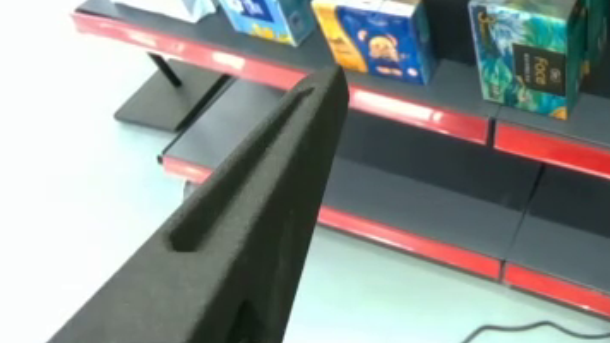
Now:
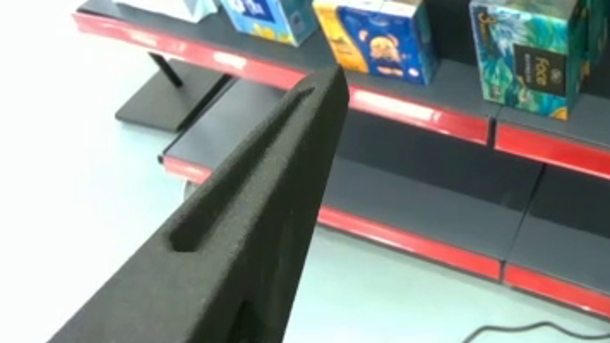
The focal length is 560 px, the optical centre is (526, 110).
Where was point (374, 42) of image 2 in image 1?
[373, 41]
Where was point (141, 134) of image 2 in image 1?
[140, 134]
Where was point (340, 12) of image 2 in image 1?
[338, 12]
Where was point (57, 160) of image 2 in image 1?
[56, 160]
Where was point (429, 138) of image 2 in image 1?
[428, 137]
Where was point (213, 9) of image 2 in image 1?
[211, 9]
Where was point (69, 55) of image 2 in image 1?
[68, 55]
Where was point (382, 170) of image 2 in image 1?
[382, 170]
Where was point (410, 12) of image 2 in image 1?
[409, 12]
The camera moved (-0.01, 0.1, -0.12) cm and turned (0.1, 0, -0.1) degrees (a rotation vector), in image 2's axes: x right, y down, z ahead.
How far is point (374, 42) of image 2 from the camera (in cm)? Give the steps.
In image 1: (373, 41)
Lens distortion: small
With the camera's turn undone = (373, 41) rotated by (-0.1, 0, 0.1) degrees = (373, 42)
Shift in x = 373 − 374 = -1 px, too small to triangulate
Depth by eye ≈ 81.6 cm
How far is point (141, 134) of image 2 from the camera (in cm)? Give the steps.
In image 1: (140, 134)
Lens distortion: small
With the camera's turn undone = (140, 134) rotated by (-0.1, 0, 0.1) degrees = (140, 134)
Shift in x = 140 − 141 = -1 px, too small to triangulate
Depth by eye ≈ 142.0 cm
